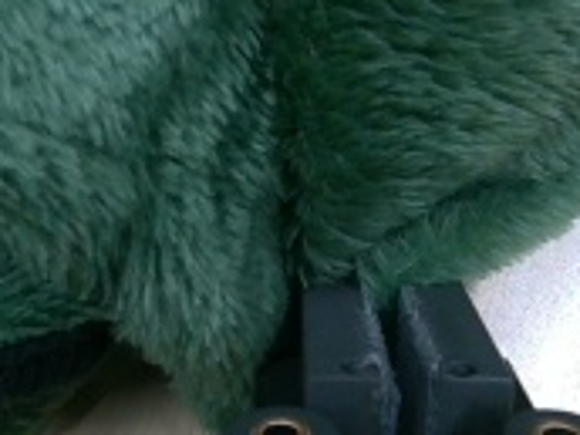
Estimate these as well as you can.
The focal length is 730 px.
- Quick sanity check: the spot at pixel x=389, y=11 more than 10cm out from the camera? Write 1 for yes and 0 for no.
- 0
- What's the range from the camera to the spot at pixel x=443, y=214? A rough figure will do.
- The camera is 9cm from the spot at pixel x=443, y=214.
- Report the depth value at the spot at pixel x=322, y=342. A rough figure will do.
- Depth: 8cm.
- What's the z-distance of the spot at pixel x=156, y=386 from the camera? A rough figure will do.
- Maybe 11cm.
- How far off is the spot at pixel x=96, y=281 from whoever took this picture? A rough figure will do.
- Estimated at 8cm.
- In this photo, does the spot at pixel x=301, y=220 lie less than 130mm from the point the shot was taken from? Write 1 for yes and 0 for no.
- 1
